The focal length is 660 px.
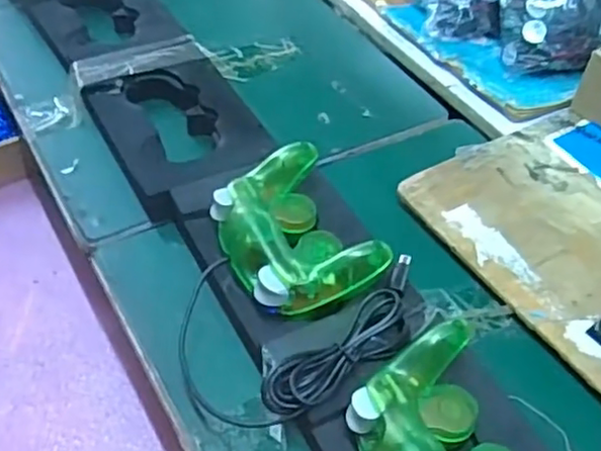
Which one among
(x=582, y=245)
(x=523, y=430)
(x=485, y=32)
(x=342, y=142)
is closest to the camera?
(x=523, y=430)

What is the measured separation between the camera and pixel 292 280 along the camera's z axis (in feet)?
1.51

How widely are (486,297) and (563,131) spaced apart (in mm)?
237

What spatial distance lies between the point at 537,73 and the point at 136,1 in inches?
18.23

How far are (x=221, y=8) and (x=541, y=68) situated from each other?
1.303 ft

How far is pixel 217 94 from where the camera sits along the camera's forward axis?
640mm

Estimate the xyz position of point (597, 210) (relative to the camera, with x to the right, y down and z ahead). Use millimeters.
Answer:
(271, -13, 591)

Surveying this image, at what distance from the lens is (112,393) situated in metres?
0.56

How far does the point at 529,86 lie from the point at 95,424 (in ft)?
1.82

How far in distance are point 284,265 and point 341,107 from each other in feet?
0.93

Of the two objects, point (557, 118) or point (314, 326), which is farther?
point (557, 118)

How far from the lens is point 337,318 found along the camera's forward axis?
462mm

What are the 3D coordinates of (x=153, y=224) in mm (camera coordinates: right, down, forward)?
(-126, 0, 572)

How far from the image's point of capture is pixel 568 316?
50.7 cm

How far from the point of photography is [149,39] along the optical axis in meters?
0.71

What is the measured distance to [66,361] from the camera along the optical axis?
0.59 meters

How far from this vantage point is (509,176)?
2.016 feet

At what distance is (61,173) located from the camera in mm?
611

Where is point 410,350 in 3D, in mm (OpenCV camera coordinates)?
(71, 80, 421)

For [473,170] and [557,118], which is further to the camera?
[557,118]

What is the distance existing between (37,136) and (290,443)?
0.39 meters

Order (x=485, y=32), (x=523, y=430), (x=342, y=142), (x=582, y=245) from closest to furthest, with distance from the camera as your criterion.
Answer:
1. (x=523, y=430)
2. (x=582, y=245)
3. (x=342, y=142)
4. (x=485, y=32)

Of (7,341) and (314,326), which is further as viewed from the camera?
(7,341)
